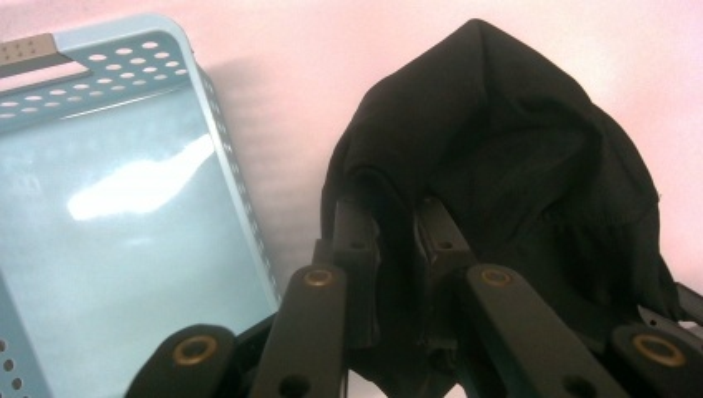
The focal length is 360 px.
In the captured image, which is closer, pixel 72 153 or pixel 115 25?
pixel 115 25

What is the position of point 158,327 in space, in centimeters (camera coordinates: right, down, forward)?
(-15.4, 10.2, 28.5)

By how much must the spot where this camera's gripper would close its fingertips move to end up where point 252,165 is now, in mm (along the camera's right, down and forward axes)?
(-89, -35, 174)

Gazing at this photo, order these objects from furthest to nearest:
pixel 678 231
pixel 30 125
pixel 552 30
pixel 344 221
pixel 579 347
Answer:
pixel 678 231
pixel 552 30
pixel 30 125
pixel 344 221
pixel 579 347

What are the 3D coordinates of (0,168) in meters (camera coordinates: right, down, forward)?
(-0.255, -0.023, 0.260)

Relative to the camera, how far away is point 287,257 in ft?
0.978

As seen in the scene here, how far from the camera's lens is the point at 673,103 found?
335 mm

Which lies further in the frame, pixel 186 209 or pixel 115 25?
pixel 186 209

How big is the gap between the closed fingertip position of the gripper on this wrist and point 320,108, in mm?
198

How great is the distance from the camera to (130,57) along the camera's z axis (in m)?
0.211

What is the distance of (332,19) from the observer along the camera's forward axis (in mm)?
285

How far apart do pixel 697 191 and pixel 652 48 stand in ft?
0.476

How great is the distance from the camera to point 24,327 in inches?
10.66

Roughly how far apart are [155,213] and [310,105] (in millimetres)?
148

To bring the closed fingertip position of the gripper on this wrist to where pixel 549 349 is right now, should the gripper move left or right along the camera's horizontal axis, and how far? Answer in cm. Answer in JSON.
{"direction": "right", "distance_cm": 1.9}

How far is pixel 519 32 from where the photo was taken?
0.307 metres

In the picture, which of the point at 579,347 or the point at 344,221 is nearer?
the point at 579,347

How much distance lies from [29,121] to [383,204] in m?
0.291

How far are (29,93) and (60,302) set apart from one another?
0.156 metres

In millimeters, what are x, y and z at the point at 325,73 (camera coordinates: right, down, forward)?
(-21, -101, 288)

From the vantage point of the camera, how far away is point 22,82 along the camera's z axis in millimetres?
209

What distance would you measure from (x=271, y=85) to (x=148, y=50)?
9.2 cm

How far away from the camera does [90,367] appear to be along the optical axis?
281mm

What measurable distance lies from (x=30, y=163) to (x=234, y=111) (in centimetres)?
15.2

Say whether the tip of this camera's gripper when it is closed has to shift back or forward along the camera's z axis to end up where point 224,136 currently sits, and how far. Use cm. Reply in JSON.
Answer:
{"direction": "forward", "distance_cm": 13.1}

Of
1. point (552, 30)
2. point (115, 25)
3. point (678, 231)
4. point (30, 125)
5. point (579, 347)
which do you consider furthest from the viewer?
point (678, 231)

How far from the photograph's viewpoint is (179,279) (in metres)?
0.284
